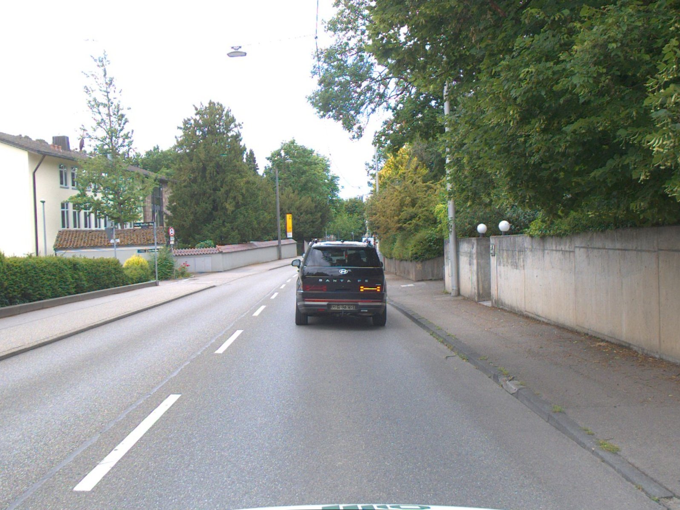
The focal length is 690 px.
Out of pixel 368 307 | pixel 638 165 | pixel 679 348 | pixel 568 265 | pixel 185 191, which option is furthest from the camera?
pixel 185 191

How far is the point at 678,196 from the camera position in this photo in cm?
521

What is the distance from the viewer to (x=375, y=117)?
22.8 meters

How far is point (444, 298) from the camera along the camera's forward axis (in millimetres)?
20915

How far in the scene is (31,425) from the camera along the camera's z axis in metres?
6.51

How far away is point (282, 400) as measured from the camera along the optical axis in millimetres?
7347

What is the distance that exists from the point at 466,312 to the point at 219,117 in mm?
48183

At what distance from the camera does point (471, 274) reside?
18.6 metres

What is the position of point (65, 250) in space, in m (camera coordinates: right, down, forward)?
(-16.93, -0.25, 42.28)

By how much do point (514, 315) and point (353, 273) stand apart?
3862mm

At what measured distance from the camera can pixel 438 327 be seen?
1377 centimetres

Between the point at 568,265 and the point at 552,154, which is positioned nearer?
the point at 552,154

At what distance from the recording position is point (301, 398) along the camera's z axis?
7.47 meters

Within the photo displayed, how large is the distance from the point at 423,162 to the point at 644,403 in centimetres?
6919

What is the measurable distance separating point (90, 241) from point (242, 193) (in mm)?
16074

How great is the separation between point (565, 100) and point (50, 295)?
19.1m

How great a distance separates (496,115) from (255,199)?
2245 inches

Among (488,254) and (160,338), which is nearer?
(160,338)

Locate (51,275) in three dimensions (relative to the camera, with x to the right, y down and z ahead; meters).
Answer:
(-9.18, 0.60, 21.84)

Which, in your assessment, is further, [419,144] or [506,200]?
[419,144]

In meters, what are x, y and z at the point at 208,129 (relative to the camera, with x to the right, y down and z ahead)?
(-11.47, -10.43, 59.67)

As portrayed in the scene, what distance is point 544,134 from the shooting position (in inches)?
281

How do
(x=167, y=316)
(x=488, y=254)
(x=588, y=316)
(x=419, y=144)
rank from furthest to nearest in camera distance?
1. (x=419, y=144)
2. (x=167, y=316)
3. (x=488, y=254)
4. (x=588, y=316)
